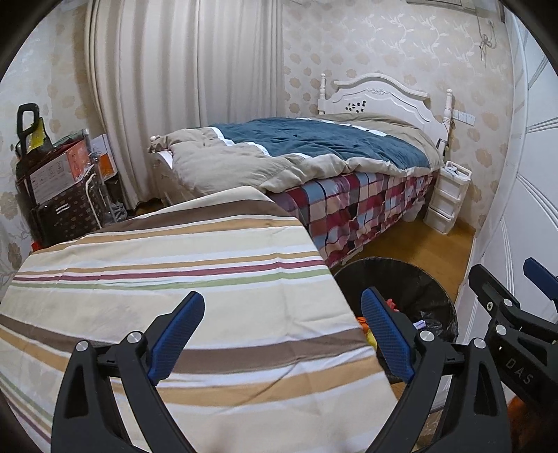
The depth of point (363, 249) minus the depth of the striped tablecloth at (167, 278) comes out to 102 centimetres.
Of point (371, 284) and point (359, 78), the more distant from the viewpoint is point (359, 78).
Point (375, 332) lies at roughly 9 centimetres from the camera.
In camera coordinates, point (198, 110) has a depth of 159 centimetres.
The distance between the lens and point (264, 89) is 195 centimetres.
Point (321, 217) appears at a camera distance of 63 centimetres.
